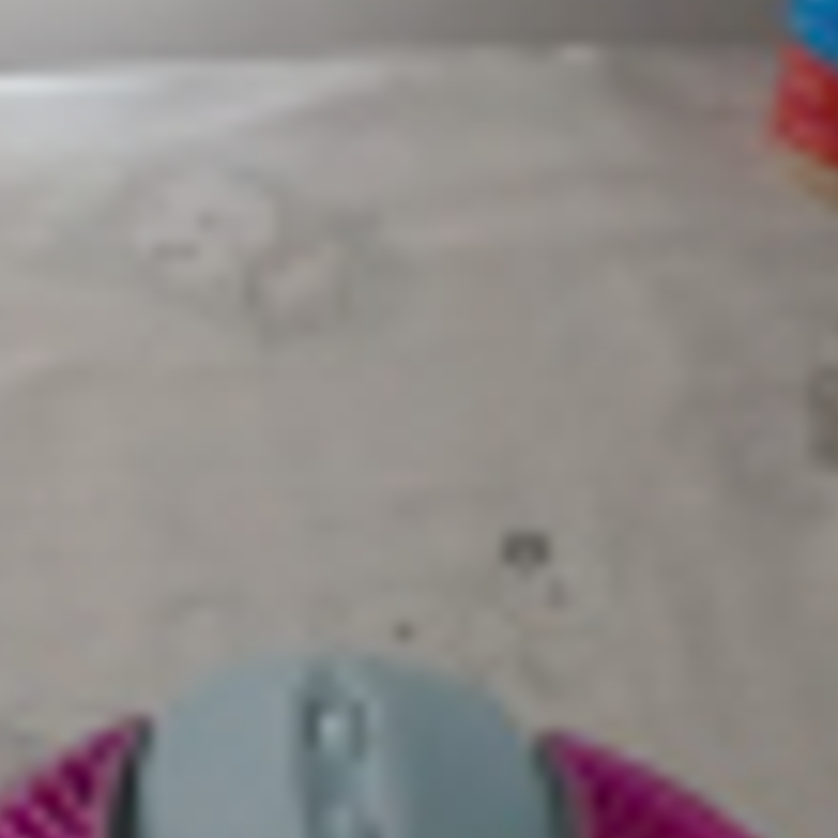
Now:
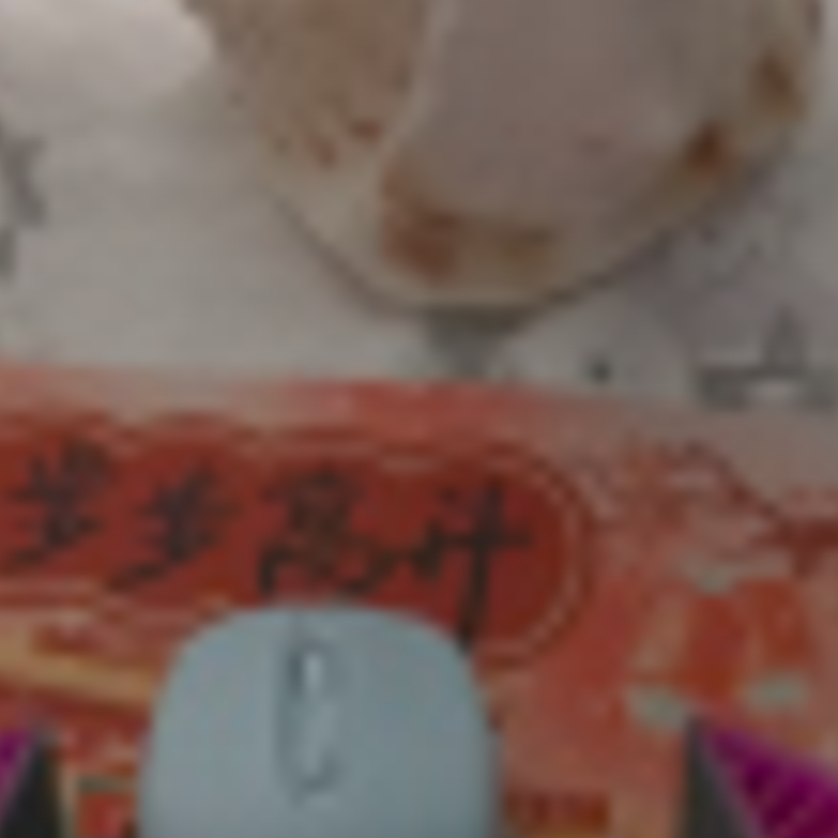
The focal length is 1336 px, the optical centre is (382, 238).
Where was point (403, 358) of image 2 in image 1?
out of view
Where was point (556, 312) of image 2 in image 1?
out of view
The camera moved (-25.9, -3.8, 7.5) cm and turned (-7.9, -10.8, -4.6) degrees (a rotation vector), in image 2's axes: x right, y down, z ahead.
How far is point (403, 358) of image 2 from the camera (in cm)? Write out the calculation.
In image 1: out of view, so can't triangulate
Depth ~ 30.8 cm
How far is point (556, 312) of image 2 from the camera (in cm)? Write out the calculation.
In image 1: out of view, so can't triangulate
Depth ~ 31.7 cm
